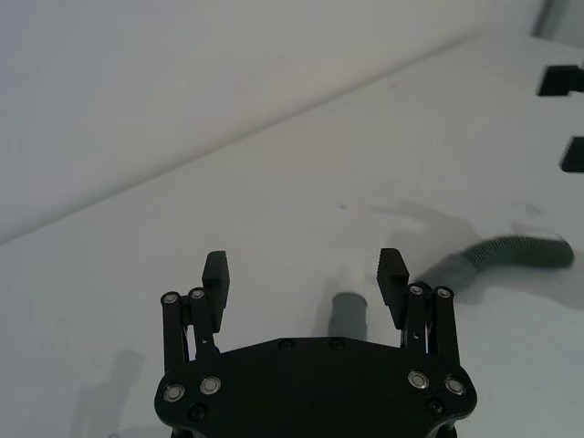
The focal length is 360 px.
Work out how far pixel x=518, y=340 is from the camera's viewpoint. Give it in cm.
Pixel x=518, y=340 sits about 26.4 cm away.

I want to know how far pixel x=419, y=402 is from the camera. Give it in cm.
It's roughly 8.9 cm from the lens.

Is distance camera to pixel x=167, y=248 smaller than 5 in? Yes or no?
No.

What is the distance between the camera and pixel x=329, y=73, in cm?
Around 46.2 cm.

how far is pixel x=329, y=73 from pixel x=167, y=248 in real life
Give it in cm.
approx 31.1 cm

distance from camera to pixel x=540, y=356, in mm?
Roughly 257 mm.

